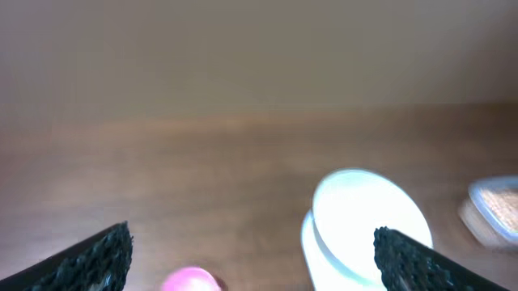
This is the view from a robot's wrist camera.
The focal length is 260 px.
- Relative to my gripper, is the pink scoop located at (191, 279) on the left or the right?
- left
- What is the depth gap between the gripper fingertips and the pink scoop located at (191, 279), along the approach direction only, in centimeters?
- 17.3 cm
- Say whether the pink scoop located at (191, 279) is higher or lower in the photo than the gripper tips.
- lower
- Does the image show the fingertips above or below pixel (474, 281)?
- above
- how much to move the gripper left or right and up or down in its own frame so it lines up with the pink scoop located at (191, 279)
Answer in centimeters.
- left by 9.4 cm, down by 25.3 cm
